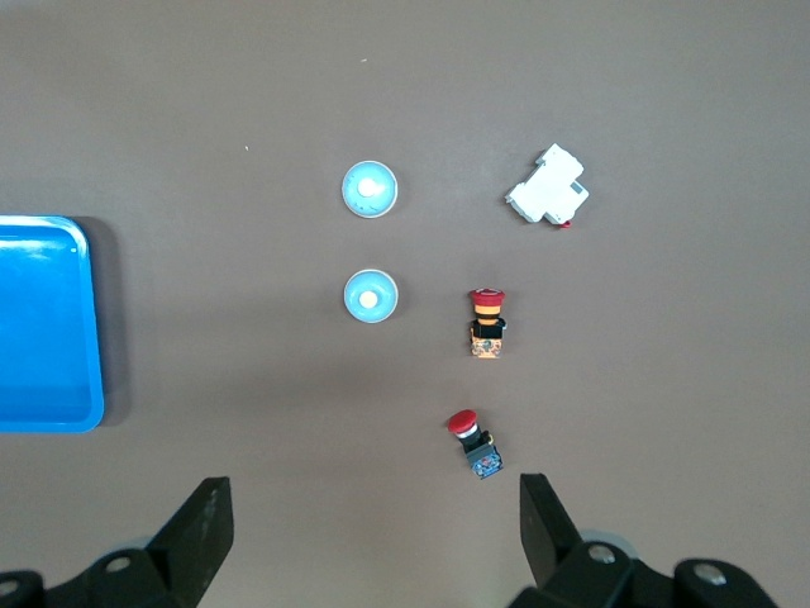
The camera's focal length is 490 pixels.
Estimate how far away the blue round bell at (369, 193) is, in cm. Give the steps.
Physical size ≈ 6.0 cm
Endpoints: (369, 161), (369, 217)
Size in the image = 217 − 161 = 56 px
Distance = focal length × physical size / size in the image = 490 × 6.0 / 56 = 52.5 cm
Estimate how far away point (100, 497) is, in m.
0.642
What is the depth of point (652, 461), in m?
0.607
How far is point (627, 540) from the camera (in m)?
0.625
